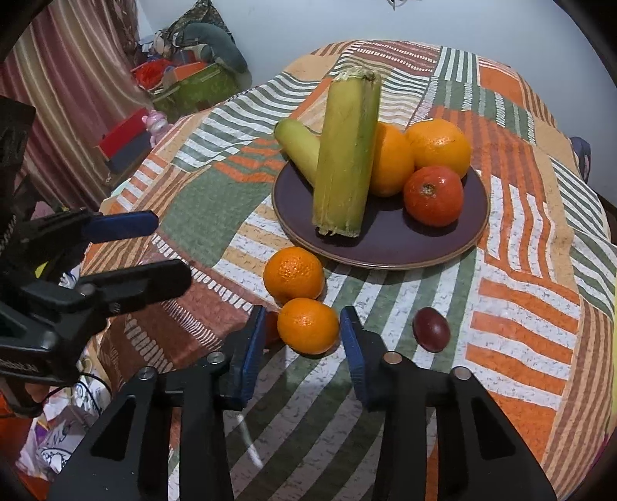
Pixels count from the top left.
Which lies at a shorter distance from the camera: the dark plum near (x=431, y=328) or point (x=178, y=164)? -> dark plum near (x=431, y=328)
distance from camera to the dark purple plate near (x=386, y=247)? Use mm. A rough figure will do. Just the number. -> 157
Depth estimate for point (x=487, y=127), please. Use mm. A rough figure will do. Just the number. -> 225
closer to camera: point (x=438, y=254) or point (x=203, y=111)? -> point (x=438, y=254)
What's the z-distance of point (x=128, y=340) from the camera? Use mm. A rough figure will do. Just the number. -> 140
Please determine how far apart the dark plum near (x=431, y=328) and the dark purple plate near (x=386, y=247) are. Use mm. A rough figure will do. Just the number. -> 66
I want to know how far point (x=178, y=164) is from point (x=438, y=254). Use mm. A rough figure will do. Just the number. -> 357
